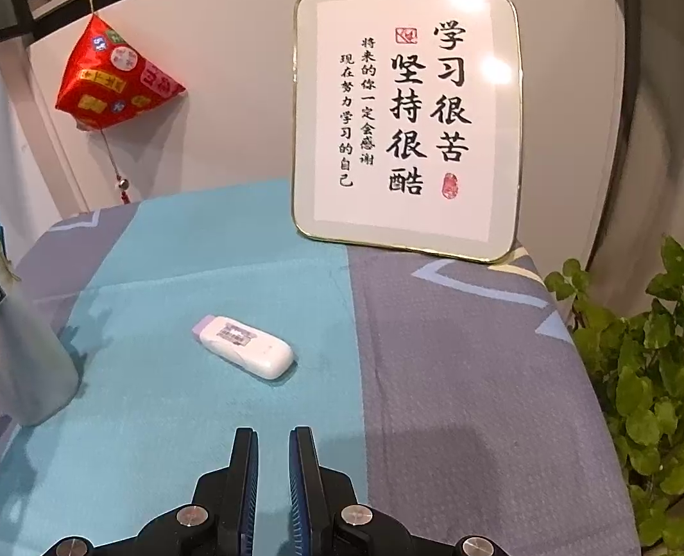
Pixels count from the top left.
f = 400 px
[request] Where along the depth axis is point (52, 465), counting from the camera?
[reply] 7.1in.
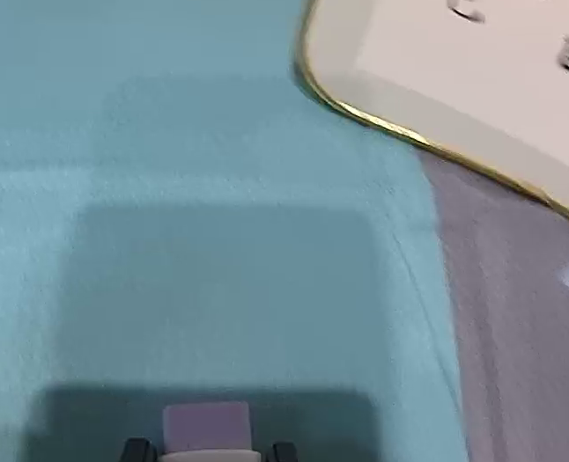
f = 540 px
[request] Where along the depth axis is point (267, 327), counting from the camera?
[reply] 5.6in.
